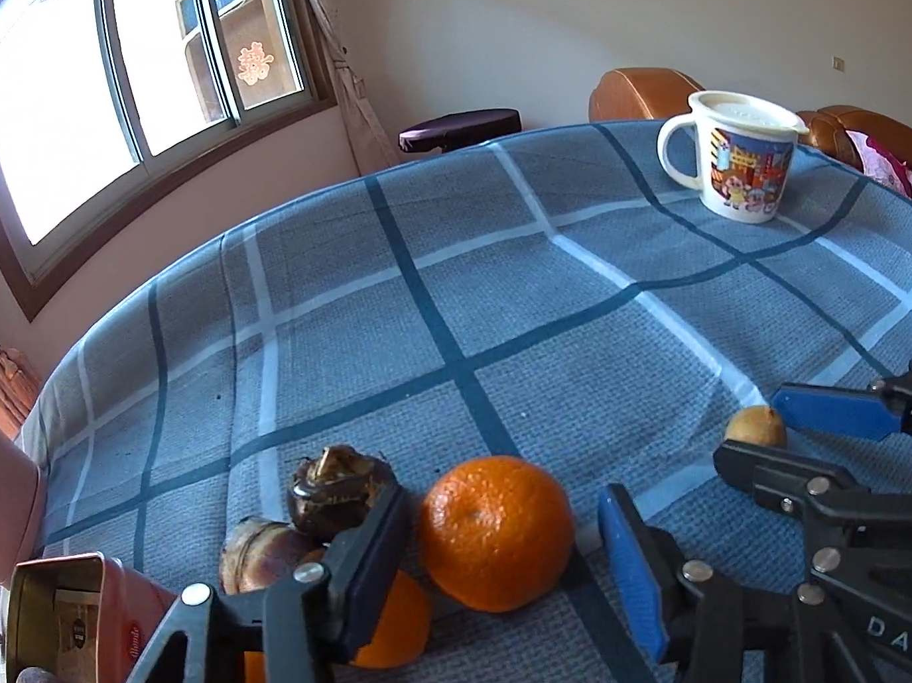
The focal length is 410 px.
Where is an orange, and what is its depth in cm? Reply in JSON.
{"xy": [495, 518], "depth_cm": 10.2}
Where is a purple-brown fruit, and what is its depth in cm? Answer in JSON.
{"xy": [259, 551], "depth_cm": 10.5}
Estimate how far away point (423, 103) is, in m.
1.899
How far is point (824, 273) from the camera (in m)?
0.219
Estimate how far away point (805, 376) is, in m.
0.160
